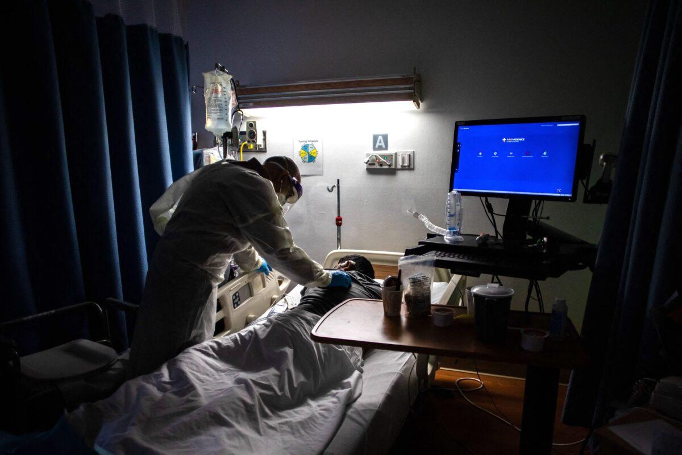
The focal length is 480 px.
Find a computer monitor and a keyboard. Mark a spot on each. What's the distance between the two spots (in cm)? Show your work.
Computer monitor: pixel (518, 160), depth ≈ 189.5 cm
Keyboard: pixel (481, 263), depth ≈ 159.7 cm
Difference in the image plane ≈ 44.9 cm
Depth difference = 189.5 - 159.7 = 29.8 cm
Distance = √(difference in the image plane² + depth difference²) = √(44.9² + 29.8²) = 53.9 cm
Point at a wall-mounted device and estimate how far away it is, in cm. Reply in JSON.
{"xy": [603, 181], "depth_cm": 177.6}
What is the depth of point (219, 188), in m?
1.843
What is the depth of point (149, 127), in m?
2.454
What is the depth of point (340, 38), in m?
2.784
